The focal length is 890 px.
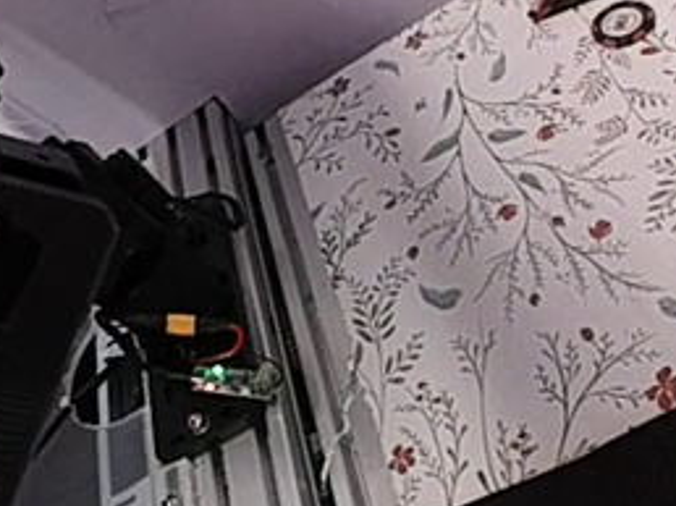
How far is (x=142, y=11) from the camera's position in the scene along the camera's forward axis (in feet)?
2.119

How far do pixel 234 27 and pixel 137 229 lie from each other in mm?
277

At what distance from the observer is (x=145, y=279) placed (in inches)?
19.22

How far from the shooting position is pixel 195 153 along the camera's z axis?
667 mm

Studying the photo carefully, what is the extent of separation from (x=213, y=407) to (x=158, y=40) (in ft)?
1.037

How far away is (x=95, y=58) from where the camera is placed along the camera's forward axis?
0.665 meters

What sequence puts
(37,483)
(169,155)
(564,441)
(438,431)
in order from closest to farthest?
(564,441) → (438,431) → (37,483) → (169,155)

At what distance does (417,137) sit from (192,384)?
20.3cm

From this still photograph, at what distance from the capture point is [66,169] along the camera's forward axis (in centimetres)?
15.7

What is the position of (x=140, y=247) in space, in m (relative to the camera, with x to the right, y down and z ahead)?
(-0.104, -0.003, 0.463)

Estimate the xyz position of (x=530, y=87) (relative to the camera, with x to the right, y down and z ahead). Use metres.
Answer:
(0.115, -0.099, 0.522)

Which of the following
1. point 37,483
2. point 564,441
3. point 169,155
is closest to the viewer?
point 564,441

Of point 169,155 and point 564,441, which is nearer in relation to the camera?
point 564,441

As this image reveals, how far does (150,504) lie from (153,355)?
0.090 metres

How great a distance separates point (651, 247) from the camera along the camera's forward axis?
41.2cm

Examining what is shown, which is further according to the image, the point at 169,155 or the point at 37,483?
the point at 169,155

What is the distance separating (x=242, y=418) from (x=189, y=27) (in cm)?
32.9

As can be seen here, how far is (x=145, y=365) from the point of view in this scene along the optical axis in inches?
20.76

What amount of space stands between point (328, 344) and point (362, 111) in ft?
0.597

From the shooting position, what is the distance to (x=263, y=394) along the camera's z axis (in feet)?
1.556

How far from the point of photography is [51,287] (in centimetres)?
12.7

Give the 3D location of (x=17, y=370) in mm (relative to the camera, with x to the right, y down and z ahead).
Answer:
(-42, 15, 112)
